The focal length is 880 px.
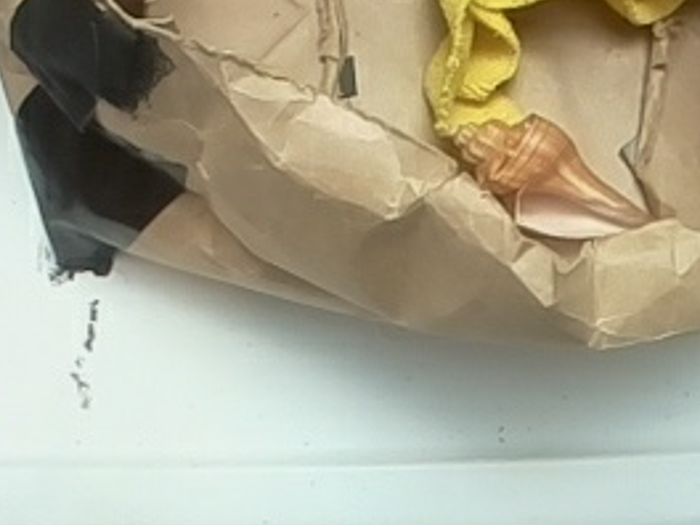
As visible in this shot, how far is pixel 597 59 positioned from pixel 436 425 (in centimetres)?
13.3

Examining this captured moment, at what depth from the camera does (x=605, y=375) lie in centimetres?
27.8

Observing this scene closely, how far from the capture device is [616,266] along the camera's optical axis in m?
0.184

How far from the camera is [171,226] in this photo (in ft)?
0.796

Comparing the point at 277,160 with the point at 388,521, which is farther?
the point at 388,521

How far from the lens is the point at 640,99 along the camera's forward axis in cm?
29.3

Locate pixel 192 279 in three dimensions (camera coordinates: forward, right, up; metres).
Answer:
(0.285, -0.051, -0.005)

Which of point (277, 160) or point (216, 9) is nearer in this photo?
point (277, 160)

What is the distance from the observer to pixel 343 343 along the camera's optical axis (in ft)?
0.922

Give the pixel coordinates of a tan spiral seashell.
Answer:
(555, 171)

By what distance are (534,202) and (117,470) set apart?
0.516 feet

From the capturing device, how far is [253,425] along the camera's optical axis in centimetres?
27.8

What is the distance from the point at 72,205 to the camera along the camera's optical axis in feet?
0.825

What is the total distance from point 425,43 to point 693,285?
5.69 inches

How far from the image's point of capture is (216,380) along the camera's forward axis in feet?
0.921

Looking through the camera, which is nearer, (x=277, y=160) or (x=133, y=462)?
(x=277, y=160)

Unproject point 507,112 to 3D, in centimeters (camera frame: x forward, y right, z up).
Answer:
(28.7, 5.1, 4.9)

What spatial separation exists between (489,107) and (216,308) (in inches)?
4.35

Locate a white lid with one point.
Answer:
(417,422)

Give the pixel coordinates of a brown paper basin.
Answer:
[335, 208]
